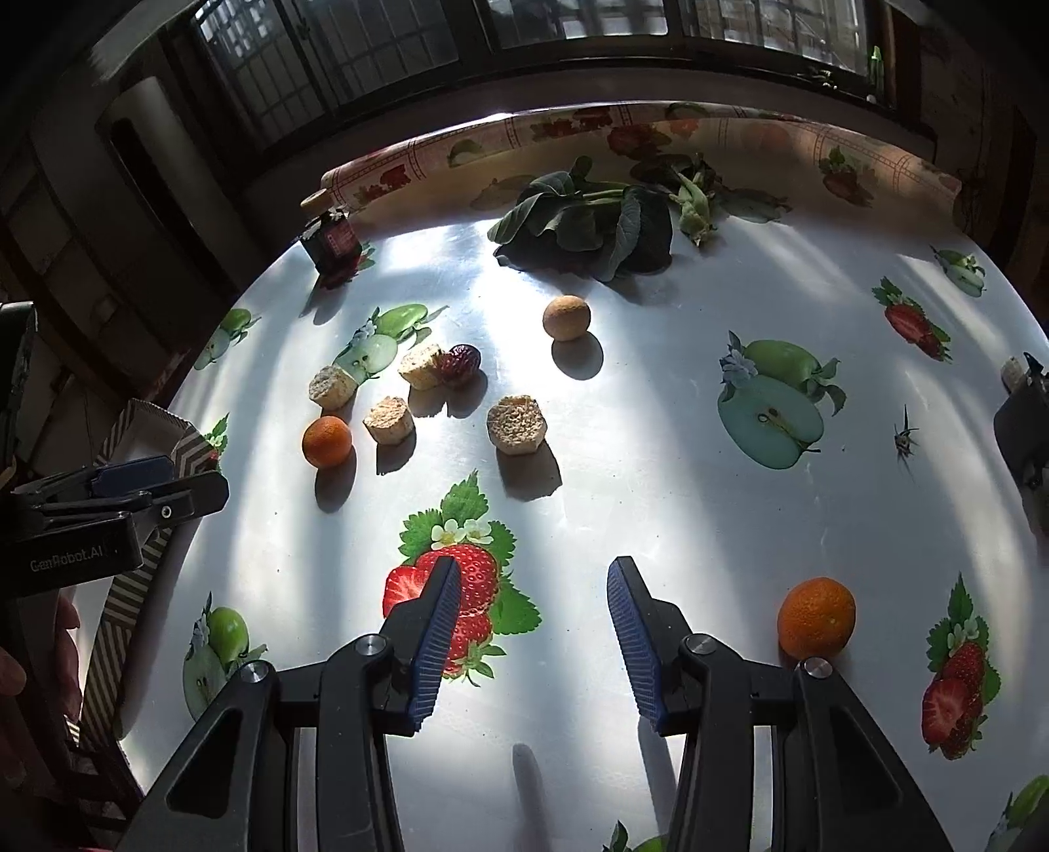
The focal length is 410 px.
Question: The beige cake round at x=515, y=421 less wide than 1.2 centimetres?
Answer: No

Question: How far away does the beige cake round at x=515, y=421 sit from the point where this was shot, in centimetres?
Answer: 19

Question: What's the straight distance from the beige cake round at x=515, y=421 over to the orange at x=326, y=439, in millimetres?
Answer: 111

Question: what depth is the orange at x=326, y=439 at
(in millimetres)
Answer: 210

